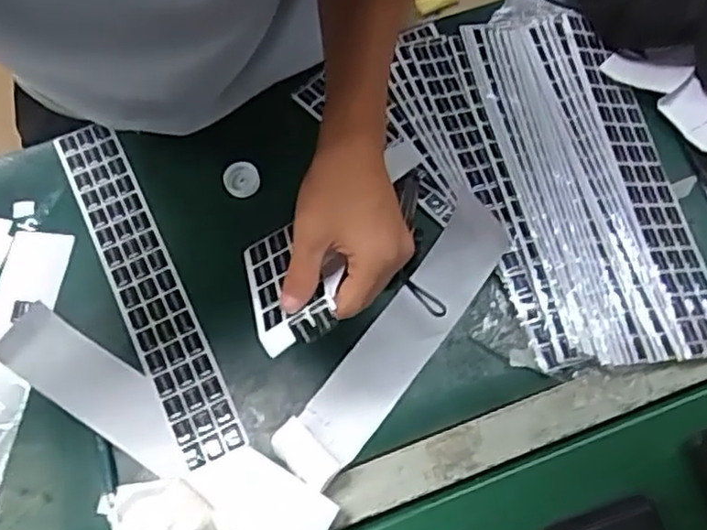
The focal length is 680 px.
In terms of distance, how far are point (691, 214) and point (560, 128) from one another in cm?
14.4

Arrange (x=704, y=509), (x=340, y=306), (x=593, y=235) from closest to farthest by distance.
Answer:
(x=340, y=306) → (x=704, y=509) → (x=593, y=235)

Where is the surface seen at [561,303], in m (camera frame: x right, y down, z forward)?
(0.178, 0.033, 0.568)

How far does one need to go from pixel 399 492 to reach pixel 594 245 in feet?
0.88

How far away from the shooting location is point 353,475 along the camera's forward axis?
1.766ft

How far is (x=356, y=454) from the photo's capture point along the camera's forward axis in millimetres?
538

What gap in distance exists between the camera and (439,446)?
1.799 ft

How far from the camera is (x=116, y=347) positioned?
0.59 m

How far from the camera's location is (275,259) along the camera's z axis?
49.2cm

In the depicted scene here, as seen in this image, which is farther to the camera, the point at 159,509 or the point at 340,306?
the point at 159,509

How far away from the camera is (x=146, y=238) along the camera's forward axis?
2.053 feet

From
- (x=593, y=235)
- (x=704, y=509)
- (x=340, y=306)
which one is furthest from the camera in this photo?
(x=593, y=235)

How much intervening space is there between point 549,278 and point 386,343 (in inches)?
6.00

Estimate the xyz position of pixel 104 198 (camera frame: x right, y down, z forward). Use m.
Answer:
(-0.234, -0.063, 0.646)

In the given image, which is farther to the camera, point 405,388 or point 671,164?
point 671,164

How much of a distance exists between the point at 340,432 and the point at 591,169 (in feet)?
1.07

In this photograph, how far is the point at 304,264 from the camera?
437 mm

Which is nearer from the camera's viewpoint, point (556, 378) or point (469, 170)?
point (556, 378)

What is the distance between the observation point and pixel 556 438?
542 millimetres

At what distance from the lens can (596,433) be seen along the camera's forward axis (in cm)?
54.7

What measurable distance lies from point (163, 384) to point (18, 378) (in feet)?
0.40

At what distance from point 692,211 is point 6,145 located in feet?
5.03

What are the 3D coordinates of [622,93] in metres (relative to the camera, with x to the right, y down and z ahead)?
(0.262, -0.166, 0.645)
